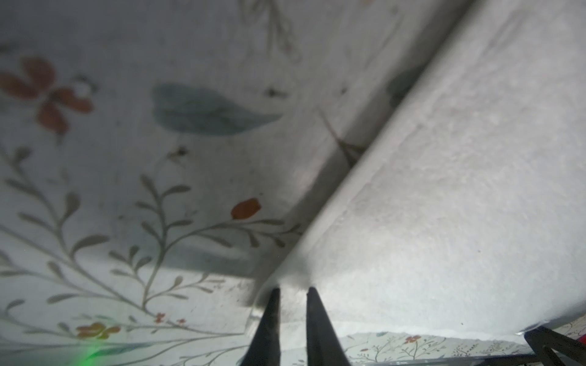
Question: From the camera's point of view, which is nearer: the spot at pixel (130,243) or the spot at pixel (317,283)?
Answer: The spot at pixel (130,243)

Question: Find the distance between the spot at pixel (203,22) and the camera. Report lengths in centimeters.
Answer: 4 cm

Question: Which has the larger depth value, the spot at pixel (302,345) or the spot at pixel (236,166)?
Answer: The spot at pixel (302,345)

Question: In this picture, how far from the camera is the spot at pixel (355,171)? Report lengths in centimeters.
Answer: 7 cm

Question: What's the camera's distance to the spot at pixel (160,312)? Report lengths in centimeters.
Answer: 10 cm

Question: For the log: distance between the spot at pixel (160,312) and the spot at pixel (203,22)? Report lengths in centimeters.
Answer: 11 cm

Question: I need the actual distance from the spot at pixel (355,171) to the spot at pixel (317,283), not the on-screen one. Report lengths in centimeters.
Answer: 6 cm

